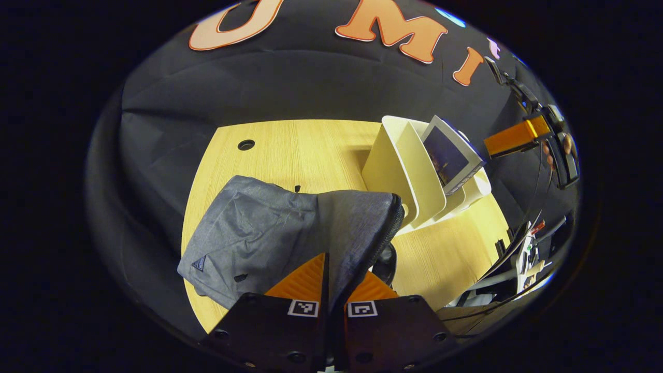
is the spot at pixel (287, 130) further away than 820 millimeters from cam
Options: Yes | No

No

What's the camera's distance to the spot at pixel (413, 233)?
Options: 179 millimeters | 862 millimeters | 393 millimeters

393 millimeters

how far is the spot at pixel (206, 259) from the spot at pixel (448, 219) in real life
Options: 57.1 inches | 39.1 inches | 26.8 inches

26.8 inches

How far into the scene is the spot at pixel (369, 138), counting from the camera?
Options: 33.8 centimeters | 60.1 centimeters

60.1 centimeters

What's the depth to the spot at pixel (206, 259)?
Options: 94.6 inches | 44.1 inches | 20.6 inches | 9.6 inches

9.6 inches

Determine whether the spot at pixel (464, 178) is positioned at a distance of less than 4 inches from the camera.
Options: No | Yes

No

